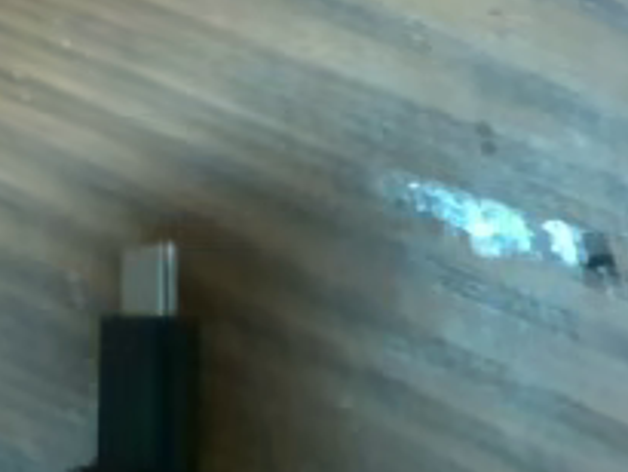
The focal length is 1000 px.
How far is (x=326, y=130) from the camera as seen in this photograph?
0.109 metres

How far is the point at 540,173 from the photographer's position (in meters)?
0.110

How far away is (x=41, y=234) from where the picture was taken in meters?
0.106

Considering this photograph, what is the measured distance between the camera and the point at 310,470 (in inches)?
4.14

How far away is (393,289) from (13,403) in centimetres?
4.2

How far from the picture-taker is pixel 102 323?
9.9 cm

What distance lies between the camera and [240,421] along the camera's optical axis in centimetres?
10.5

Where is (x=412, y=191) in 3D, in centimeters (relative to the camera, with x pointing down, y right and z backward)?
(-0.5, 1.0, -10.9)

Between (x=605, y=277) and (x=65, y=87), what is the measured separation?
0.200 feet

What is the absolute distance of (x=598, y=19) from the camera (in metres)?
0.112

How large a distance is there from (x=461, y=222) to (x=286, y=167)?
1.9 centimetres

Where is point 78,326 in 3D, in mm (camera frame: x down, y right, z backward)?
(10, -25, -105)

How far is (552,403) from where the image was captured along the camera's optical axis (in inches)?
4.23

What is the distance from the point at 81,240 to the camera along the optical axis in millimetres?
106

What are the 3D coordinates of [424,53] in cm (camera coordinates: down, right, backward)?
(-2.0, 1.2, -11.0)

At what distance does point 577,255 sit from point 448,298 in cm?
1.4
